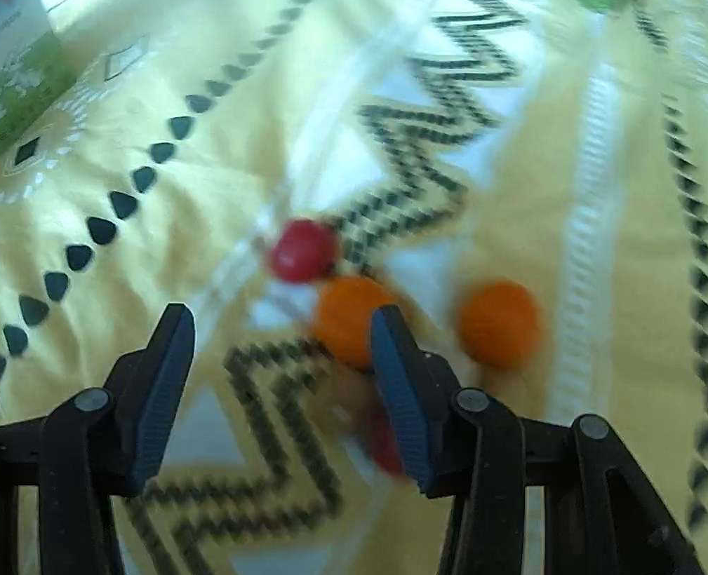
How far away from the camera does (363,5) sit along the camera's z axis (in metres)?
0.263

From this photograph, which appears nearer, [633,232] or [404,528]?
[404,528]

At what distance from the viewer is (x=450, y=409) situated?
84mm

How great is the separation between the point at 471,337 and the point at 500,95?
0.527 feet

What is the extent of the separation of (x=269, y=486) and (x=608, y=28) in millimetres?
413

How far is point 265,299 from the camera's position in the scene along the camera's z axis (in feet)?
0.586

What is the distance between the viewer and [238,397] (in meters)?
0.159

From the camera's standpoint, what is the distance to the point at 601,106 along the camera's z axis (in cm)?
23.4

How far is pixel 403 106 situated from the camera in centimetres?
21.1

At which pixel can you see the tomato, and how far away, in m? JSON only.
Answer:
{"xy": [302, 249], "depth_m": 0.178}

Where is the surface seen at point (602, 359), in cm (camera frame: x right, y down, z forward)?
(10.7, 3.5, 16.2)

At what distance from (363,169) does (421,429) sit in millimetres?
137

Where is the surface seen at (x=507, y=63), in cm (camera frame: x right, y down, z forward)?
(11.2, -14.5, 25.4)

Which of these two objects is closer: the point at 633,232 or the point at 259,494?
the point at 259,494

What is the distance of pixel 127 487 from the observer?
0.064m

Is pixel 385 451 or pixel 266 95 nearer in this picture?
pixel 385 451

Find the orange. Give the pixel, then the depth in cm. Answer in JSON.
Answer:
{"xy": [348, 322], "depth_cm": 16.1}

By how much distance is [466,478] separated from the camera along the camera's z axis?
7.3cm

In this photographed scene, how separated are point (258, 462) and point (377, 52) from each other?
0.225 meters
